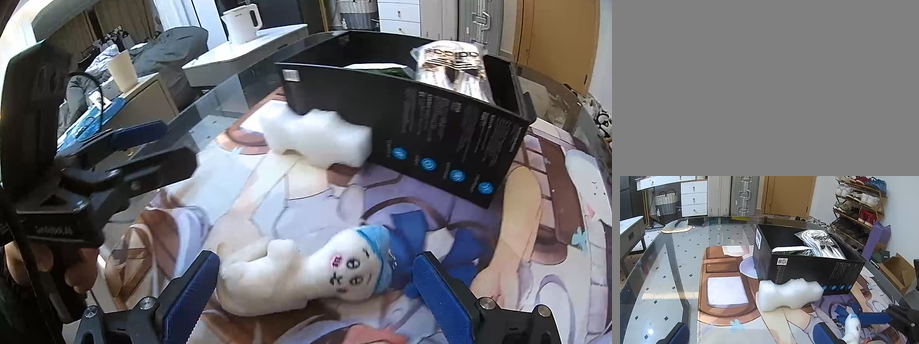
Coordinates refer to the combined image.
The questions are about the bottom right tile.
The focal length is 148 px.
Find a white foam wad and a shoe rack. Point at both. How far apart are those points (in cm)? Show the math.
White foam wad: pixel (788, 295), depth ≈ 18.3 cm
Shoe rack: pixel (861, 202), depth ≈ 109.2 cm
Gap in the image plane ≈ 141.0 cm
Depth gap = 109.2 - 18.3 = 90.9 cm
Total distance = sqrt(gap in the image plane^2 + depth gap^2) = sqrt(141.0^2 + 90.9^2) = 167.8 cm
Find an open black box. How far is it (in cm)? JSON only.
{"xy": [808, 267], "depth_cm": 18.9}
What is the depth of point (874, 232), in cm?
101.4
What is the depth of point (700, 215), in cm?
175.7
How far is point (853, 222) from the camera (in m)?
1.450
